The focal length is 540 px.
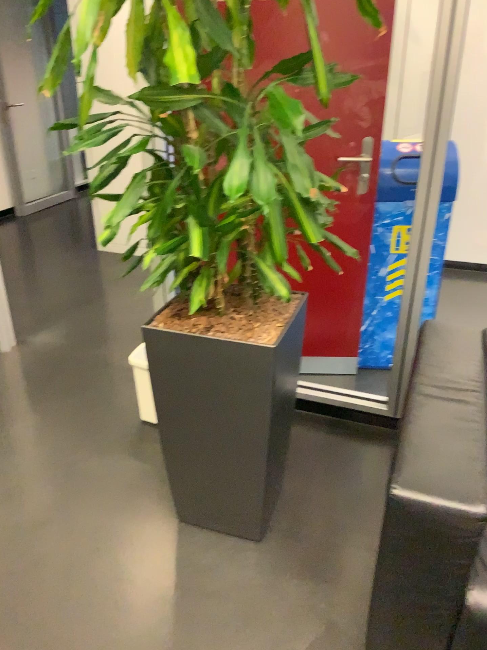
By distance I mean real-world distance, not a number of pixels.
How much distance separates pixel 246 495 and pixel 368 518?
46cm

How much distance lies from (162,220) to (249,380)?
483 millimetres

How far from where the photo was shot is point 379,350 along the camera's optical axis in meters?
2.71

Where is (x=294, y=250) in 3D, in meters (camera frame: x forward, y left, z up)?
(1.69, -0.16, 0.23)

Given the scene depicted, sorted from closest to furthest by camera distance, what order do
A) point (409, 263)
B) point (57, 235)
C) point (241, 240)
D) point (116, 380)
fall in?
point (241, 240), point (409, 263), point (116, 380), point (57, 235)

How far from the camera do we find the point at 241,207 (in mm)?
1383

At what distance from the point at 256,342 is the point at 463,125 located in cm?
301

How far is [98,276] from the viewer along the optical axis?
3.90 metres

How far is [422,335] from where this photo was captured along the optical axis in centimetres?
184

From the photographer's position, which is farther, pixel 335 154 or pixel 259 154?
pixel 335 154

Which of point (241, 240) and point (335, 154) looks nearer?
point (241, 240)

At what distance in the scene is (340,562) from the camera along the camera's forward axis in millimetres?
1691

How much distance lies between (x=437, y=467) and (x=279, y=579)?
764mm

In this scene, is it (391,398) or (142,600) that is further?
(391,398)

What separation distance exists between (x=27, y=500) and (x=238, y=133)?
1.48 m

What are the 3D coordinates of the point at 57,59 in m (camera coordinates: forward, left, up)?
(1.20, 0.41, 0.59)

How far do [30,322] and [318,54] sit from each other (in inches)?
101

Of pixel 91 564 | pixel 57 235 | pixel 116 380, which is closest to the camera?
pixel 91 564

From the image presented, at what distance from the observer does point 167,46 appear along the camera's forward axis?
3.67ft

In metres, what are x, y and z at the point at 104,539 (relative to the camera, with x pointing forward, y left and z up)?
(1.78, 0.45, -0.70)

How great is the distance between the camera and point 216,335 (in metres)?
1.46

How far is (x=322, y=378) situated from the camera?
105 inches

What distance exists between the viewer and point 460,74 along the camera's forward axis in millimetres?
3505
